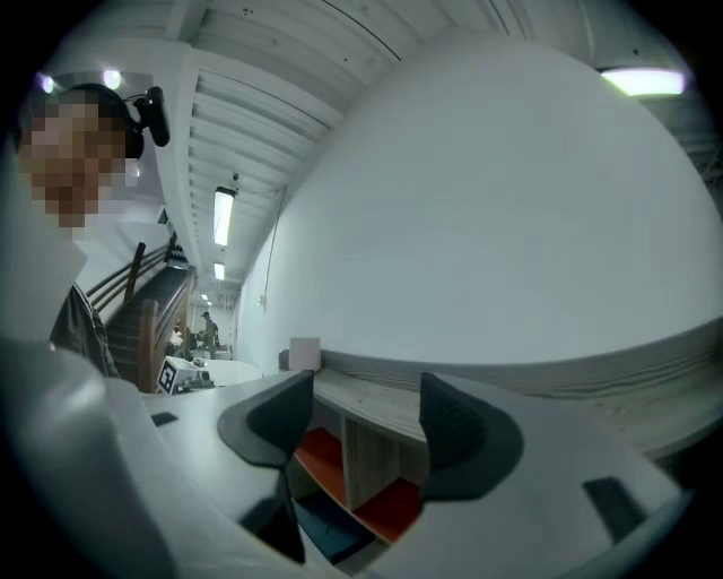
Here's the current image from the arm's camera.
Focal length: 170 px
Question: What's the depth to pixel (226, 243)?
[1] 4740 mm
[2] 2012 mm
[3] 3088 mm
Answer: [2]

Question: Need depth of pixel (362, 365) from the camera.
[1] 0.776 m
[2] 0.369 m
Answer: [2]

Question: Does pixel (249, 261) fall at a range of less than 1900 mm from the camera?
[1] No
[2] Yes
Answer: [1]

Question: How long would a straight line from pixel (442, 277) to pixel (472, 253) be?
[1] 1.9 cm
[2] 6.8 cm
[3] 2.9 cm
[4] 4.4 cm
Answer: [2]

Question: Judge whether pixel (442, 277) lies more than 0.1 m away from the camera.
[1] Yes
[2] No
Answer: [1]

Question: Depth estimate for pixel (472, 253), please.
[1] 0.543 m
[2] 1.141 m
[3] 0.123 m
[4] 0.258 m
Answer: [4]

